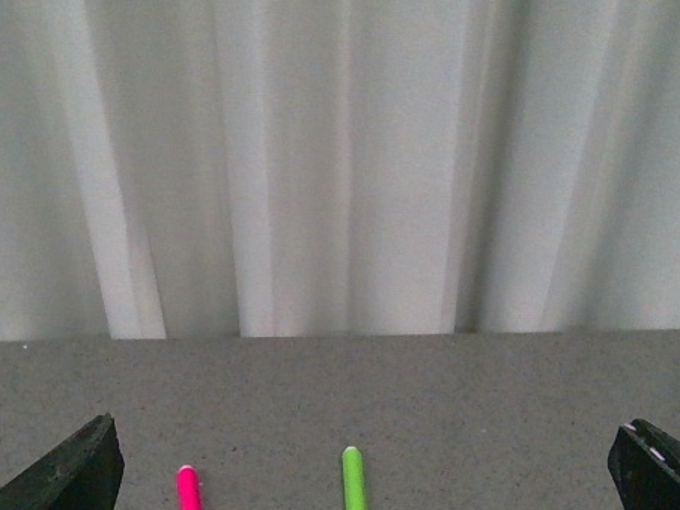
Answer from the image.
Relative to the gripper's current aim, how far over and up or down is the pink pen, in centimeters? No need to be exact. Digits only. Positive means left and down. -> [10, 28]
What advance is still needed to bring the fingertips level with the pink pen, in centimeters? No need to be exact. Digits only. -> 25
